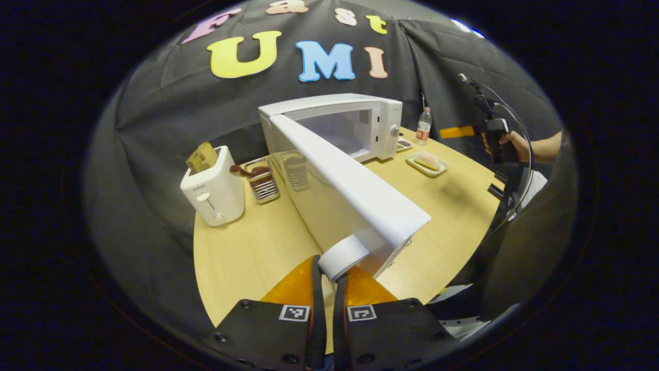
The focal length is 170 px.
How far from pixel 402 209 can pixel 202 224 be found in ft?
1.80

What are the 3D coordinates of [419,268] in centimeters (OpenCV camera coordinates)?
(19.6, 20.2, 28.1)

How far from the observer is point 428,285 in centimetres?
24.3

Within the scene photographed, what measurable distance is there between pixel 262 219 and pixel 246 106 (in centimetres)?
52.6

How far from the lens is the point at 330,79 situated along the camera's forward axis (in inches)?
27.33

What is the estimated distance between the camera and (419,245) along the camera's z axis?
33.1cm

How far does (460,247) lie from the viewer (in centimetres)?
30.1

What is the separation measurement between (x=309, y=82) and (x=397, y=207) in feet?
2.71

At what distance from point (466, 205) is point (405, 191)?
24.0 centimetres

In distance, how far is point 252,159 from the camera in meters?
0.68

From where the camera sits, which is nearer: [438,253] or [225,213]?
[438,253]

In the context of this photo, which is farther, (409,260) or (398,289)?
(409,260)

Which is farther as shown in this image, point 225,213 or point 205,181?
point 225,213

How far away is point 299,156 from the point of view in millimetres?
203

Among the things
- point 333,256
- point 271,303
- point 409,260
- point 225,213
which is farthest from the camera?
point 225,213

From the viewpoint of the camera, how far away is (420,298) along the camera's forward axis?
223mm

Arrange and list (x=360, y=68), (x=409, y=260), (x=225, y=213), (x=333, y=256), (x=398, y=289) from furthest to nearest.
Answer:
(x=360, y=68) → (x=225, y=213) → (x=409, y=260) → (x=398, y=289) → (x=333, y=256)

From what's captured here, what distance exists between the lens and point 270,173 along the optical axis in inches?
17.29

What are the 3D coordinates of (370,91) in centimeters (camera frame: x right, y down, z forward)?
(26.1, -70.1, 87.3)

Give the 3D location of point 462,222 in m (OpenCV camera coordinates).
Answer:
(0.391, 0.118, 0.360)

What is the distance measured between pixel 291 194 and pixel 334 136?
0.31 meters

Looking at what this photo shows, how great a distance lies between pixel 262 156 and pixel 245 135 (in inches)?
5.64

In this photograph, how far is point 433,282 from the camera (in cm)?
24.5
